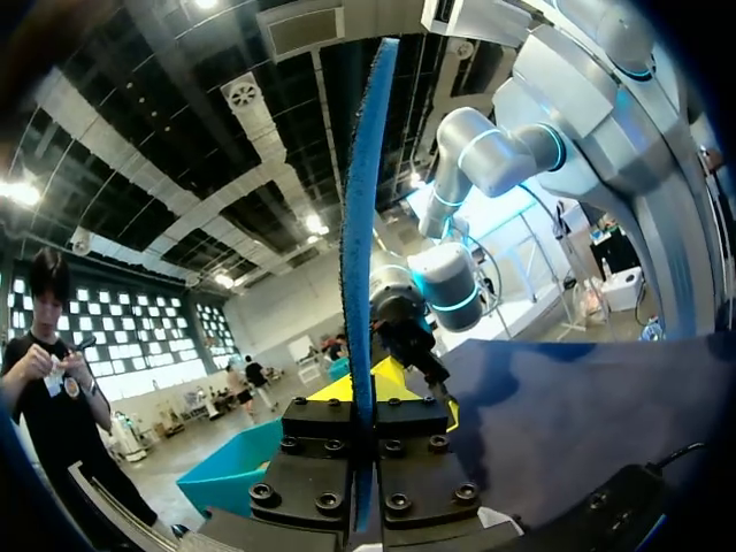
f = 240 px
Looking at this photo, what's the depth of the insole seen at (x=366, y=230) (feet)?

0.2

Looking at this photo, what's the depth of the spot at (x=265, y=334) (feet)?

24.7

Looking at this photo, what's the depth of the spot at (x=459, y=391) (feet)?

1.9

Looking at this photo, what's the depth of the spot at (x=193, y=207) (feet)?

14.2

Looking at this photo, what's the depth of the spot at (x=484, y=453) (feet)?

0.9

Looking at this photo, what's the depth of the spot at (x=324, y=108) (feet)?

14.0

Can you tell how far the spot at (x=184, y=383) is from the camera (feet)?

17.9

